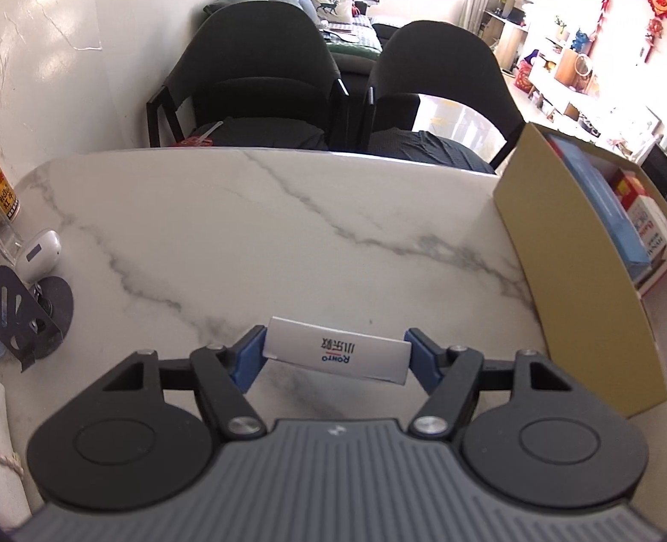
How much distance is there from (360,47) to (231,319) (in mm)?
1038

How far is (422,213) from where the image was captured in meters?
0.320

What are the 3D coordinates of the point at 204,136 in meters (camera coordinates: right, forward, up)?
(-0.391, 0.844, 0.403)

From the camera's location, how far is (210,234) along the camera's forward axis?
0.903 ft

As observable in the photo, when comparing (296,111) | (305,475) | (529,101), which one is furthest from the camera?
(529,101)

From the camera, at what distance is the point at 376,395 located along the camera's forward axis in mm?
213

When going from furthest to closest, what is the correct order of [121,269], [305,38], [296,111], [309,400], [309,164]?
[296,111] → [305,38] → [309,164] → [121,269] → [309,400]

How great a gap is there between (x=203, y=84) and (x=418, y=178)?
2.633 ft

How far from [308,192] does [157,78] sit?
70.6cm

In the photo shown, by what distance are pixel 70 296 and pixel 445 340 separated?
334 millimetres

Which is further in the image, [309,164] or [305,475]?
[309,164]

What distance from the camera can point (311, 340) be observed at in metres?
0.136

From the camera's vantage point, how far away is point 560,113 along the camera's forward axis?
2.156m

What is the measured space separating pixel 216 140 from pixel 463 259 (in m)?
0.809

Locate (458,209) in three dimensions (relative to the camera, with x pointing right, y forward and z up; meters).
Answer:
(0.139, 0.330, 0.067)

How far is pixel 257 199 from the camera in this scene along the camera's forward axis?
305 millimetres

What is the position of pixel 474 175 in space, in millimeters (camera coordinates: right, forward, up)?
(183, 372, 123)

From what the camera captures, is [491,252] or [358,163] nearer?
[491,252]

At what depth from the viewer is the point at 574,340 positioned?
20.4cm

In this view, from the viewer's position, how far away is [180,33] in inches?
26.62

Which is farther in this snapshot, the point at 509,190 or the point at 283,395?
the point at 509,190

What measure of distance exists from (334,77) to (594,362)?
80.4 centimetres

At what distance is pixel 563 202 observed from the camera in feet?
0.726
